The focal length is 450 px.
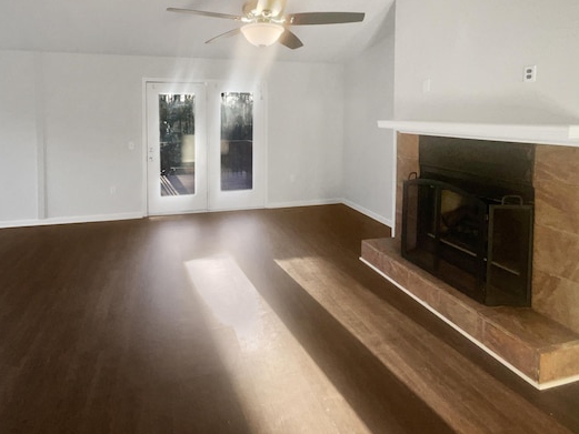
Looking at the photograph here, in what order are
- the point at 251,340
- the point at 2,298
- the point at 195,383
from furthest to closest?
the point at 2,298 > the point at 251,340 > the point at 195,383

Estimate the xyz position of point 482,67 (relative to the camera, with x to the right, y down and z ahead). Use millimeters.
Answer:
(1409, -1095, 3283)

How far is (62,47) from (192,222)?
2.89 metres

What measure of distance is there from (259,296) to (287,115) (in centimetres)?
428

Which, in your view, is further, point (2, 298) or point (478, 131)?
point (2, 298)

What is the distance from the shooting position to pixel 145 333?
316 cm

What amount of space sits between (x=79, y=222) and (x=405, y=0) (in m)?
5.11

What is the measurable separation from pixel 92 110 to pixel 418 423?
19.3ft

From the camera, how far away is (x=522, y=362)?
8.64 feet

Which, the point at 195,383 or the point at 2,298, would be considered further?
the point at 2,298

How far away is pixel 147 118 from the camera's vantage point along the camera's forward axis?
6613mm

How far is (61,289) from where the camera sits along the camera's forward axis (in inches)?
156

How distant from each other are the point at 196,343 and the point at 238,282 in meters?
1.16

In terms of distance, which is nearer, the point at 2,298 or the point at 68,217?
the point at 2,298

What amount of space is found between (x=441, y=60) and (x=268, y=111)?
12.7ft

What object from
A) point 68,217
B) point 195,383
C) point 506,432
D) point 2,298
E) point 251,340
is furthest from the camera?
point 68,217

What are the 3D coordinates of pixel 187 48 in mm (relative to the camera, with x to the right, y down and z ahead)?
(-1427, -2357, 6209)

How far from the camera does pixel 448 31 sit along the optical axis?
144 inches

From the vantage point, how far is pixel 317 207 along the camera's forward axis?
758 centimetres

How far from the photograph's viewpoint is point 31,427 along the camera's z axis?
217 centimetres

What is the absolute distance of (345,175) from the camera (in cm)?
778

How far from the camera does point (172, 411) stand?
91.3 inches

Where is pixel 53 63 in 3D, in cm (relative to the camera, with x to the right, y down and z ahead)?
(-321, -209, 604)
